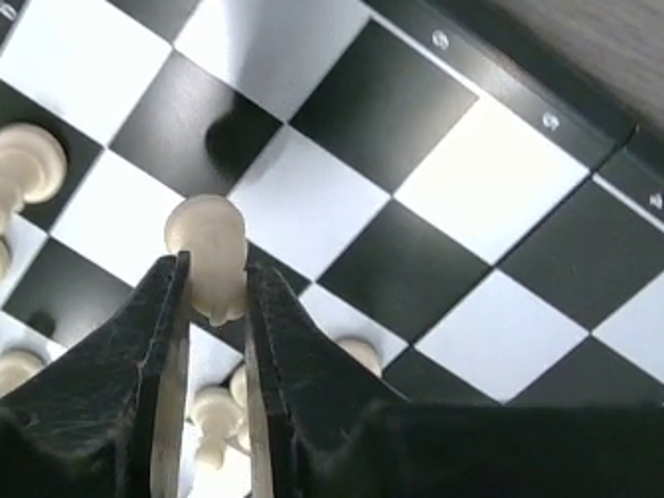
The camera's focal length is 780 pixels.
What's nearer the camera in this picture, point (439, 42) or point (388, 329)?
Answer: point (439, 42)
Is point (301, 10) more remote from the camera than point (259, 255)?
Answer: no
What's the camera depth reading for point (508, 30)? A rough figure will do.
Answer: 0.17 m
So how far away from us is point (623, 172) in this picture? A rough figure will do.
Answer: 0.19 m
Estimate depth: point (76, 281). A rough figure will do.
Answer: 0.20 m
